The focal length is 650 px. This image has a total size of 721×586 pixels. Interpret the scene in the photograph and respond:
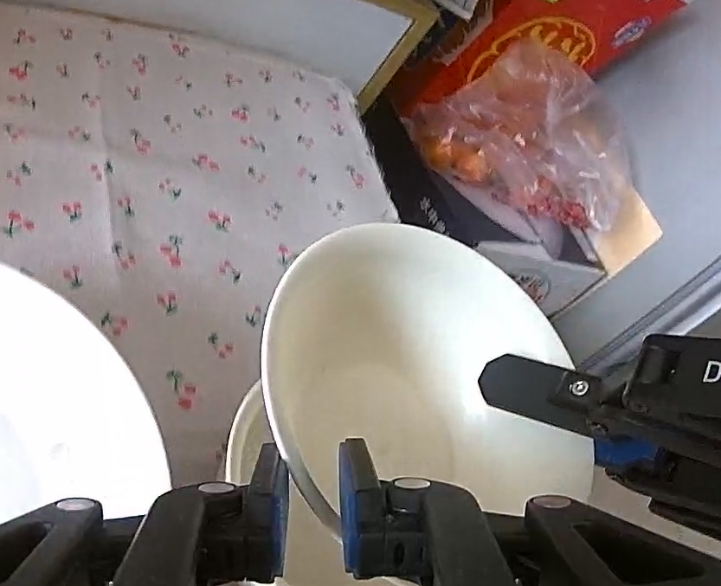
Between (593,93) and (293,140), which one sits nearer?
(293,140)

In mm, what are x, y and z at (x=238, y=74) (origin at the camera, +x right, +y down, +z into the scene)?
(-88, -162, 451)

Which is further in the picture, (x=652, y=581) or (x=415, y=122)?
(x=415, y=122)

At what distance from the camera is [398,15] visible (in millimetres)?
520

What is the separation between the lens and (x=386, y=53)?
55.1 cm

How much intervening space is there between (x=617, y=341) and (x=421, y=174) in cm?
34.2

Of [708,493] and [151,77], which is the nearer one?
[708,493]

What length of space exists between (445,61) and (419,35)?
0.541 ft

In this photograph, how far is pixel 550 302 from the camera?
77.1 cm

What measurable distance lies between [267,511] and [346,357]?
0.318 feet

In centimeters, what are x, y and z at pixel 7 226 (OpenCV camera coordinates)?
(-16.5, -3.2, 26.9)

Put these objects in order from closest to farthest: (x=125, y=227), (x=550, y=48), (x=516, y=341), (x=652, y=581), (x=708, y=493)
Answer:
(x=652, y=581) → (x=708, y=493) → (x=516, y=341) → (x=125, y=227) → (x=550, y=48)

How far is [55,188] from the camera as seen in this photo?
0.298m

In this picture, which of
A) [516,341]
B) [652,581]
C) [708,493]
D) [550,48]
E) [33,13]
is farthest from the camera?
[550,48]

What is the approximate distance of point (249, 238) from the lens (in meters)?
0.352

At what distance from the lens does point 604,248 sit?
808 mm

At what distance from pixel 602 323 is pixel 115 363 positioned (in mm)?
730

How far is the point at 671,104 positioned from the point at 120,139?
67.3 cm

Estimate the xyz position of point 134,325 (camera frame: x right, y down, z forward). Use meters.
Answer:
(-0.101, 0.015, 0.276)

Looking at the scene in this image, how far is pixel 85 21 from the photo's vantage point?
39.9 cm

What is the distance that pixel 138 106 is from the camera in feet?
1.219

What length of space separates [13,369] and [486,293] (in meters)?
0.173

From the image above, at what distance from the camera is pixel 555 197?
691 millimetres
